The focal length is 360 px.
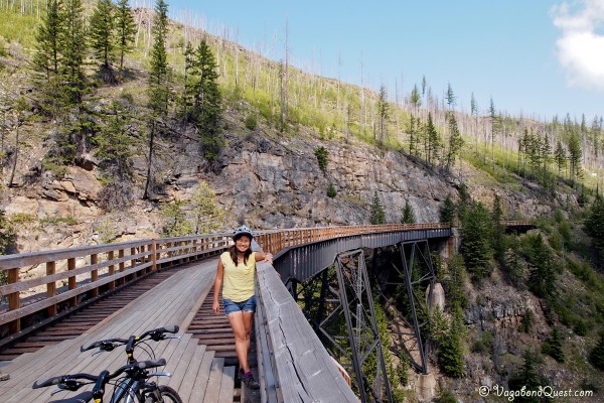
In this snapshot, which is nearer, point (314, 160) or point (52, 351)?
point (52, 351)

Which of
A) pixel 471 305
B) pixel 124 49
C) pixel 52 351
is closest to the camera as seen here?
pixel 52 351

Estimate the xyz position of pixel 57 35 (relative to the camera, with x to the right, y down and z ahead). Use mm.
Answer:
(-26887, -18239, 40125)

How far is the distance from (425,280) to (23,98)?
146 feet

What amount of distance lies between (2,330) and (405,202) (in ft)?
183

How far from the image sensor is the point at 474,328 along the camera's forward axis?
38531 millimetres

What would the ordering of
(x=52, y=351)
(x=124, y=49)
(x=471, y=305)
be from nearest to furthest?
(x=52, y=351), (x=471, y=305), (x=124, y=49)

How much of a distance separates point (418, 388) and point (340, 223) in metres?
21.2

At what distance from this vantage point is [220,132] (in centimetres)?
4516

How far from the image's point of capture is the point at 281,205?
43844 millimetres

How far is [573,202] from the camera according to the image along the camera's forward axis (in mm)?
79188

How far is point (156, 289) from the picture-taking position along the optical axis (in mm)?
10102

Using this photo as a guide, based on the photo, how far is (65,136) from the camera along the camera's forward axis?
35000 mm

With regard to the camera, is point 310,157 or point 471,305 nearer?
point 471,305

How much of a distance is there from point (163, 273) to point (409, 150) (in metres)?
73.7

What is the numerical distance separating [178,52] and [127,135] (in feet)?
152

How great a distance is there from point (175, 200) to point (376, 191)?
103 feet

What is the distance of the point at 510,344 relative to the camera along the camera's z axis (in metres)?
38.1

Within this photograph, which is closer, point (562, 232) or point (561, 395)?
point (561, 395)

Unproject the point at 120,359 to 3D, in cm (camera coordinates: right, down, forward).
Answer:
(-247, 214, 495)

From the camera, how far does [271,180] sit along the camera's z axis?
44.8 m

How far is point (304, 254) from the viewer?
16.8 m

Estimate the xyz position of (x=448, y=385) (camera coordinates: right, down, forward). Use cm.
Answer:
(1373, 1722, 3416)
